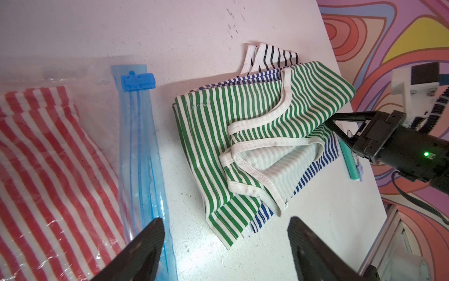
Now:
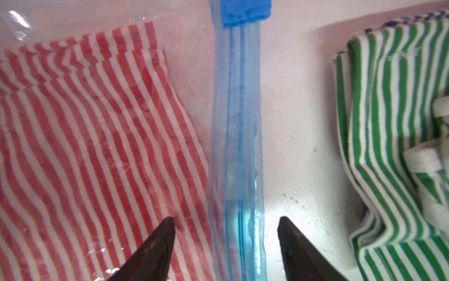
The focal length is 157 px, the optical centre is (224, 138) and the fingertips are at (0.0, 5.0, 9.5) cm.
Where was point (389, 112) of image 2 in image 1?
[206, 134]
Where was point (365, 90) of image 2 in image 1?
[187, 125]
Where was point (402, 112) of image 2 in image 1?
[213, 134]
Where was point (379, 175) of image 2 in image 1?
[207, 172]
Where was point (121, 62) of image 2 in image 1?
[34, 115]
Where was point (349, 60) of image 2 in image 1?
[177, 108]
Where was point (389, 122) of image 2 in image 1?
[208, 140]
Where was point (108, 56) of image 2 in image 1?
[19, 112]
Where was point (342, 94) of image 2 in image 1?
[179, 126]
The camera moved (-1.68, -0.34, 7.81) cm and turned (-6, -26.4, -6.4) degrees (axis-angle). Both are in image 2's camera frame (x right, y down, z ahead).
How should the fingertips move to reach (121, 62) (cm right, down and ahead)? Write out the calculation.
Match in image 1: (34, 115)
Lens distortion: small, but non-square pixels can throw off triangulation
Estimated depth: about 11.2 cm
Right of the camera: about -7.3 cm
Down from the camera: about -5.1 cm
From the fingertips = (right, down, depth) - fingertips = (-7.3, -5.1, 11.2) - (0.0, 5.0, 9.5) = (-7.3, -10.1, 1.7) cm
Between the fingers? no
